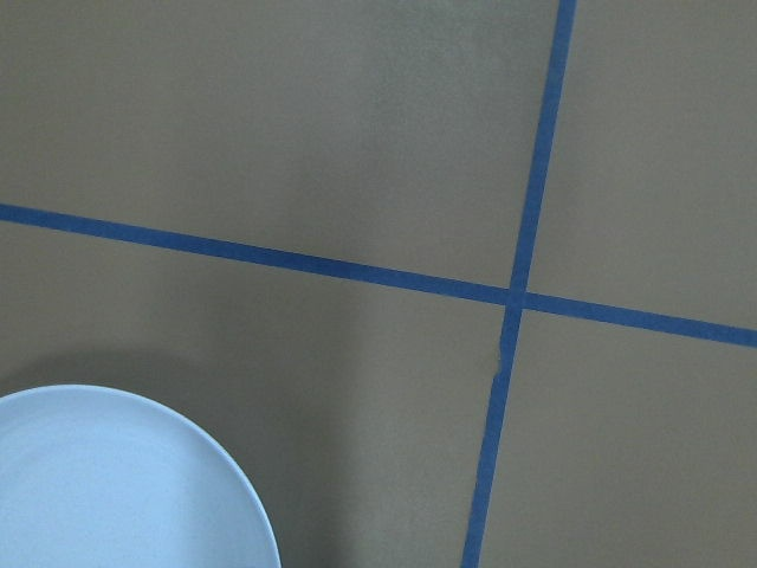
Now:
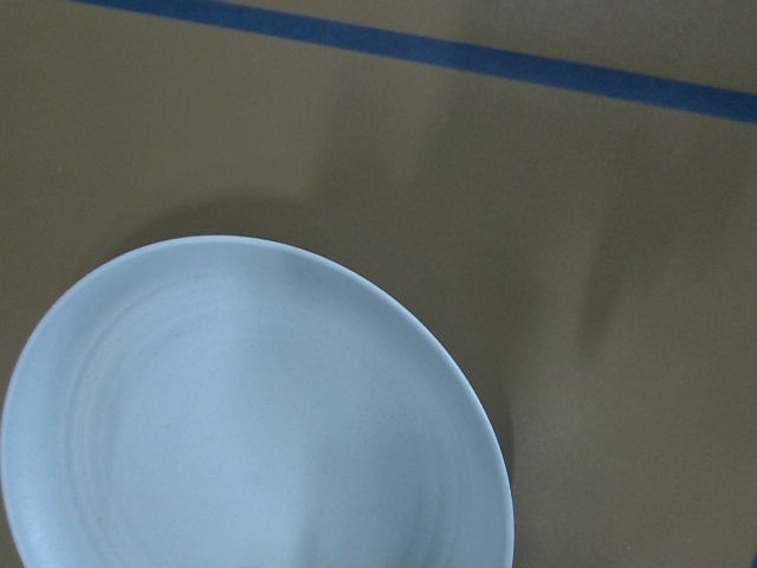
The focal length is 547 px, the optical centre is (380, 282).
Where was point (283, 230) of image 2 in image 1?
[118, 373]
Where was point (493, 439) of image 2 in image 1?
[265, 513]
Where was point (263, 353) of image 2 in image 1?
[103, 467]
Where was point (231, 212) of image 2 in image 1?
[78, 362]
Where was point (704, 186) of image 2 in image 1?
[395, 330]
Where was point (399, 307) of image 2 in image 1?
[197, 425]
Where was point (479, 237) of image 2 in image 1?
[258, 370]
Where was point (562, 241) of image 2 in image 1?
[312, 370]
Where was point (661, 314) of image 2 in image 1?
[379, 414]
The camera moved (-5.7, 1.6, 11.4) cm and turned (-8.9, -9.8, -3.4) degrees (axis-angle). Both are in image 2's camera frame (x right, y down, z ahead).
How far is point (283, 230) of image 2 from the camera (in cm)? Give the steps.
Match in image 1: (118, 373)
Lens distortion: small
Without the rotation = (118, 373) rotated by (8.9, 9.8, 3.4) degrees = (225, 272)
Disparity in x = 225 - 283 = -58 px
Pixels from centre = 225 - 380 = -155 px
Depth = (focal length * move right - pixels from centre * move ahead) / disparity = (547 * (-5.7) - (-155) * 11.4) / (-58) = (-3117.9 - (-1767)) / (-58) = -1350.9 / (-58) = 23.3 cm
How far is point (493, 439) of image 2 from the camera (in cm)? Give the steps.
Match in image 1: (265, 513)
Lens distortion: small
Without the rotation = (265, 513) rotated by (8.9, 9.8, 3.4) degrees = (354, 410)
Disparity in x = 354 - 493 = -139 px
Pixels from centre = 354 - 380 = -26 px
Depth = (focal length * move right - pixels from centre * move ahead) / disparity = (547 * (-5.7) - (-26) * 11.4) / (-139) = (-3117.9 - (-296.4)) / (-139) = -2821.5 / (-139) = 20.3 cm
